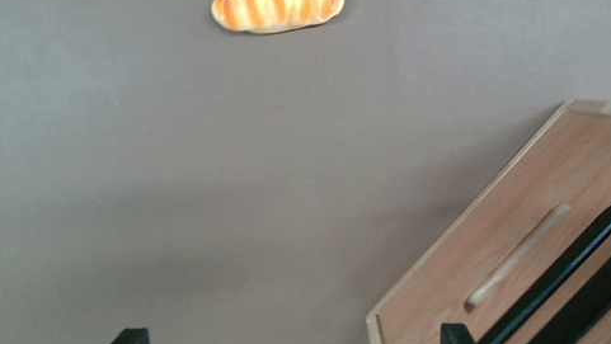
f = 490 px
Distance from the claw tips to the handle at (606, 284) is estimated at 9 inches.
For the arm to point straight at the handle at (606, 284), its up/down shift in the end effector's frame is 2 inches down.
